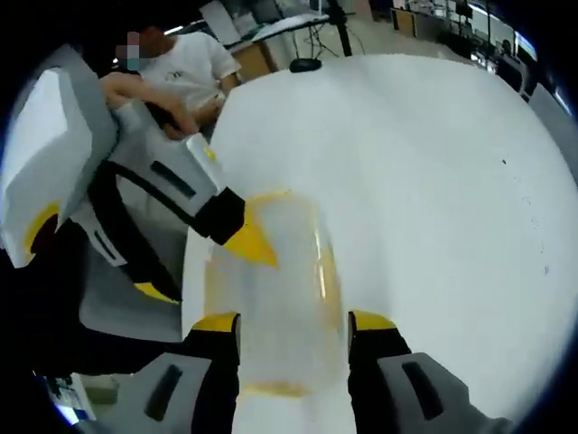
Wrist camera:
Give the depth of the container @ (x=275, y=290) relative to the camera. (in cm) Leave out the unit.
21.8
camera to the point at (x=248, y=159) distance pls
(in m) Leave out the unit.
0.321
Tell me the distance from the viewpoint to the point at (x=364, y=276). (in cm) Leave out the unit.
19.4
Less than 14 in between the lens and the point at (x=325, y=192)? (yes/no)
yes
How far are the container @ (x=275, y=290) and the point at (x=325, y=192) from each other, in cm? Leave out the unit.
14.0
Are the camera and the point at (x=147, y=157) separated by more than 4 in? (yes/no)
no
